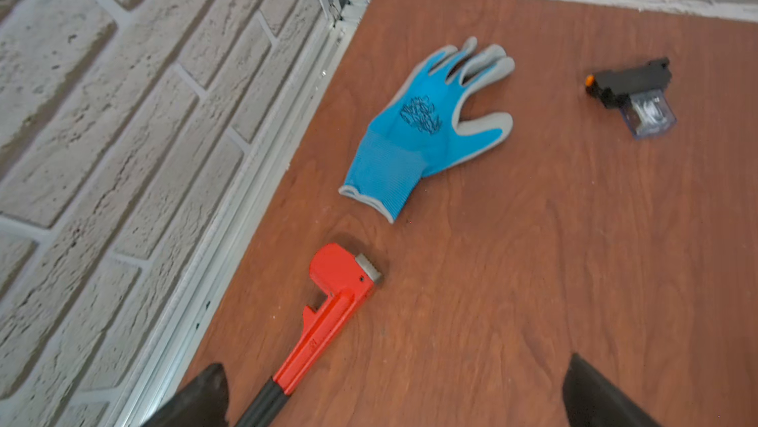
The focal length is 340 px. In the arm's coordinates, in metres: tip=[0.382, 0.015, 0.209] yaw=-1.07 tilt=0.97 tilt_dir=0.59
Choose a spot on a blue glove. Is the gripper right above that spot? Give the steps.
Blue glove: at (424, 129)
Where the gripper would land: (432, 372)
Offset right in the picture: about 0.004 m
Offset up in the picture: about 0.207 m
Picture right, in the arm's axes = (cos(yaw), sin(yaw)) = (cos(-1.07), sin(-1.07)) = (0.480, -0.877)
Picture up, in the arm's axes = (-sin(yaw), cos(yaw)) = (0.877, 0.480)
Move = offset right * picture right + offset up * picture up = 0.004 * (0.480, -0.877) + 0.207 * (0.877, 0.480) = (0.183, 0.096) m
Target = tip + move = (0.382, 0.015) + (0.183, 0.096) = (0.565, 0.111) m
Length of the move = sqrt(0.183^2 + 0.096^2) = 0.207 m
Lined up (within 0.02 m)? 0.207 >= 0.02, so no
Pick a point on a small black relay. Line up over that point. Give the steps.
Small black relay: at (630, 88)
Where the gripper would land: (432, 372)
Offset right in the picture: about 0.205 m
Offset up in the picture: about 0.224 m
Picture right, in the arm's axes = (cos(yaw), sin(yaw)) = (cos(-1.07), sin(-1.07)) = (0.480, -0.877)
Picture up, in the arm's axes = (-sin(yaw), cos(yaw)) = (0.877, 0.480)
Move = offset right * picture right + offset up * picture up = 0.205 * (0.480, -0.877) + 0.224 * (0.877, 0.480) = (0.295, -0.072) m
Target = tip + move = (0.382, 0.015) + (0.295, -0.072) = (0.677, -0.057) m
Length of the move = sqrt(0.295^2 + (-0.072)^2) = 0.304 m
Lined up already (within 0.02 m)? 0.304 >= 0.02, so no
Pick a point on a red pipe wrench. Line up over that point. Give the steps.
Red pipe wrench: at (329, 303)
Where the gripper would land: (432, 372)
Offset right in the picture: about -0.082 m
Offset up in the picture: about 0.047 m
Picture right, in the arm's axes = (cos(yaw), sin(yaw)) = (cos(-1.07), sin(-1.07)) = (0.480, -0.877)
Picture up, in the arm's axes = (-sin(yaw), cos(yaw)) = (0.877, 0.480)
Move = offset right * picture right + offset up * picture up = -0.082 * (0.480, -0.877) + 0.047 * (0.877, 0.480) = (0.002, 0.094) m
Target = tip + move = (0.382, 0.015) + (0.002, 0.094) = (0.384, 0.109) m
Length of the move = sqrt(0.002^2 + 0.094^2) = 0.094 m
Lined up already (within 0.02 m)? 0.094 >= 0.02, so no
